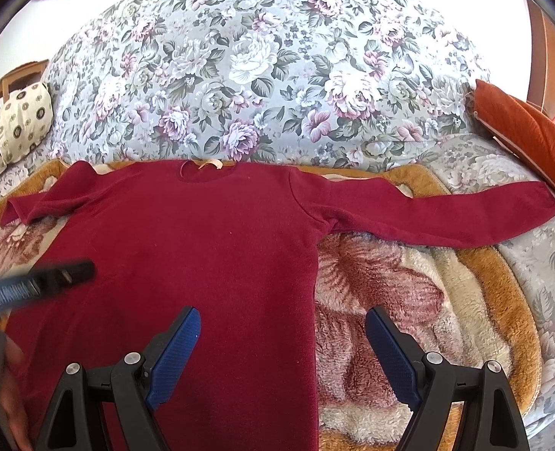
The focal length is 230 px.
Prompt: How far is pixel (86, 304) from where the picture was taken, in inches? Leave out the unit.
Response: 6.3

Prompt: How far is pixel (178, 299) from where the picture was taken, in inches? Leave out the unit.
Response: 7.1

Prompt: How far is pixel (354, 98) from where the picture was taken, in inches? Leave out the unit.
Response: 17.0

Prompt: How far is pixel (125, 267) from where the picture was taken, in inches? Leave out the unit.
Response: 7.9

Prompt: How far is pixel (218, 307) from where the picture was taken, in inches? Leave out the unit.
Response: 7.1

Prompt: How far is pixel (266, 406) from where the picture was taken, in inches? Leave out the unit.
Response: 4.7

